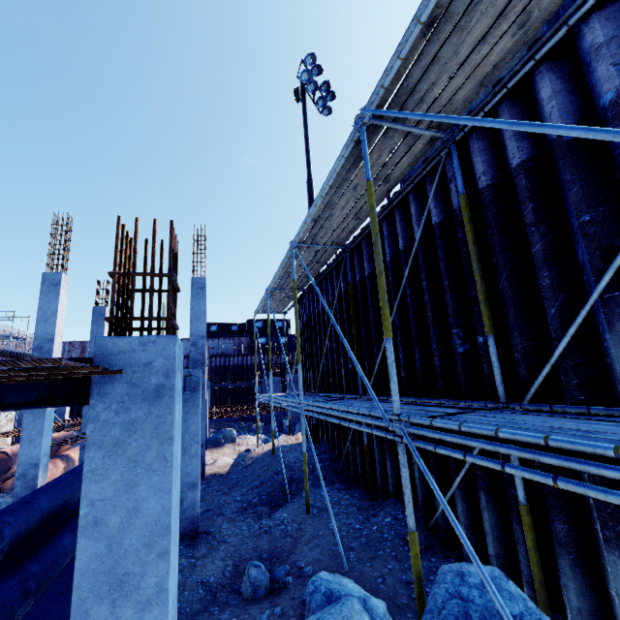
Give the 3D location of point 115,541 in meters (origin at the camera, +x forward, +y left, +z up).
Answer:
(2.22, 1.39, -1.65)

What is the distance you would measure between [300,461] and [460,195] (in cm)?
825

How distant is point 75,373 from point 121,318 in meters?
0.63

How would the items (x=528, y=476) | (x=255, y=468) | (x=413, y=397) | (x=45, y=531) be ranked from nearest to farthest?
(x=528, y=476) < (x=413, y=397) < (x=45, y=531) < (x=255, y=468)

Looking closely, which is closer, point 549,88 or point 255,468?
point 549,88

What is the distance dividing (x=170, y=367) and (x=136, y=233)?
1.26 metres

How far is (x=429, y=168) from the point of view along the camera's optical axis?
5.15 m

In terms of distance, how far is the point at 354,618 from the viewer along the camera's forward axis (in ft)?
8.96

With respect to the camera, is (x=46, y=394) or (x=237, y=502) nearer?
(x=46, y=394)

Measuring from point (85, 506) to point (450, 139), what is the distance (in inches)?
234

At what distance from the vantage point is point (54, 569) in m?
4.92

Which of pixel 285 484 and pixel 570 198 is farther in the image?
pixel 285 484

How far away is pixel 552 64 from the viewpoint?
3.44 m

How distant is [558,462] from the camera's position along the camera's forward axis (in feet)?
5.85

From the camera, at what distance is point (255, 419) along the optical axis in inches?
1129

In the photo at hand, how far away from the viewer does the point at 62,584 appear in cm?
402

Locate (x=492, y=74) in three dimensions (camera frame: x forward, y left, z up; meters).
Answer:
(3.77, -2.22, 2.87)

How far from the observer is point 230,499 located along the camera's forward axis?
8789mm

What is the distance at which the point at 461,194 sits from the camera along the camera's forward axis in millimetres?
4445

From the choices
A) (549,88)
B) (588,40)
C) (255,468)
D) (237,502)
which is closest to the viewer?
(588,40)

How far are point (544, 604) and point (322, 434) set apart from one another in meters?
7.73

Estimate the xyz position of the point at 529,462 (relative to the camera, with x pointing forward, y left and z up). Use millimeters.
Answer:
(3779, -2675, -1860)

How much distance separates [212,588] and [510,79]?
8488 mm
